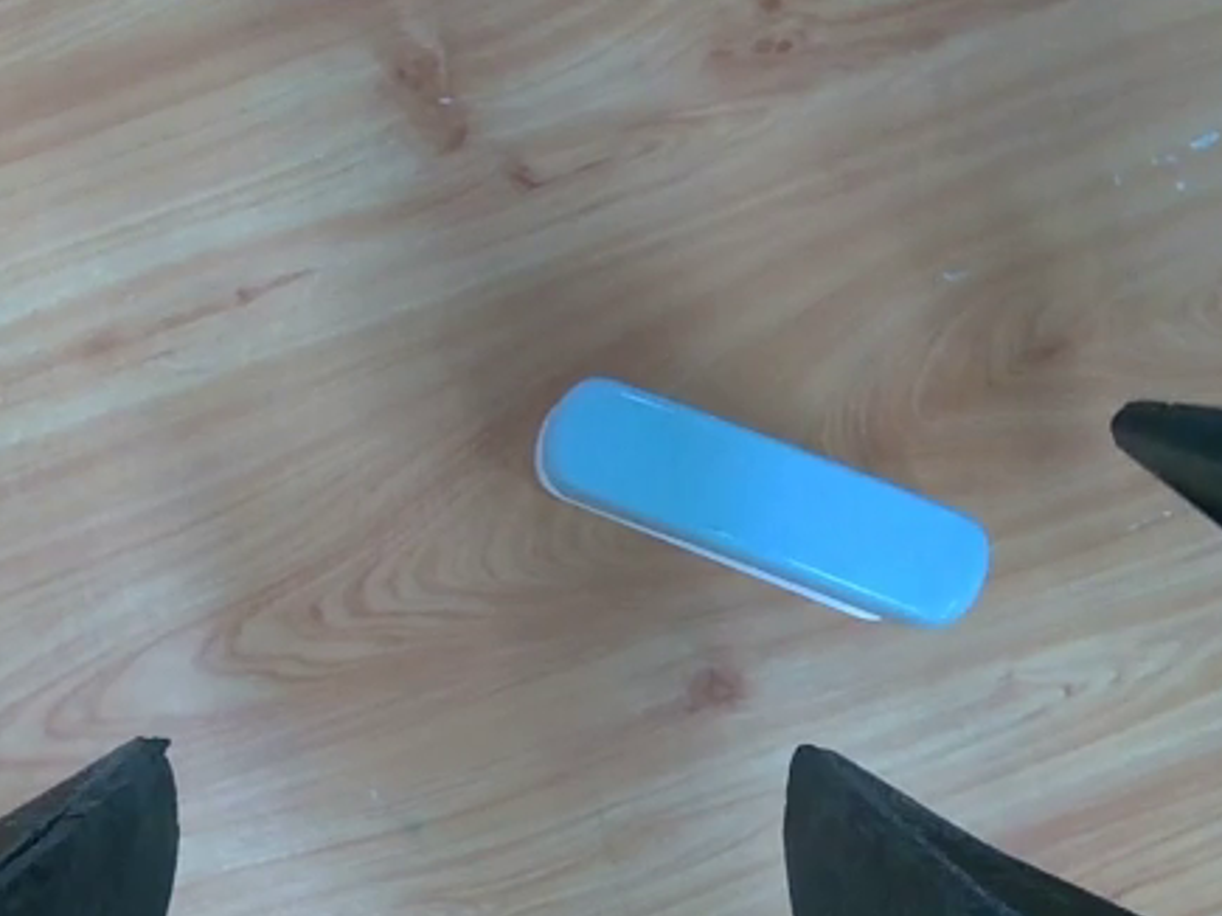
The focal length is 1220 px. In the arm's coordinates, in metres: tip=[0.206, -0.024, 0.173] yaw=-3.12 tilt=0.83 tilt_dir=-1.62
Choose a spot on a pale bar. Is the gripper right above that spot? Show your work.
Pale bar: pixel (762, 501)
Where the gripper would land: (429, 649)
Gap right in the picture: about 0.072 m
Gap up in the picture: about 0.038 m
Picture right, in the arm's axes = (cos(yaw), sin(yaw)) = (cos(-3.12), sin(-3.12)) = (-1.000, -0.022)
Picture up, in the arm's axes = (-sin(yaw), cos(yaw)) = (0.022, -1.000)
Move = gap right * picture right + gap up * picture up = 0.072 * (-1.000, -0.022) + 0.038 * (0.022, -1.000) = (-0.071, -0.040) m
Target = tip + move = (0.206, -0.024) + (-0.071, -0.040) = (0.135, -0.064) m
Length of the move = sqrt((-0.071)^2 + (-0.040)^2) = 0.081 m
Lined up (within 0.02 m)? 0.081 >= 0.02, so no
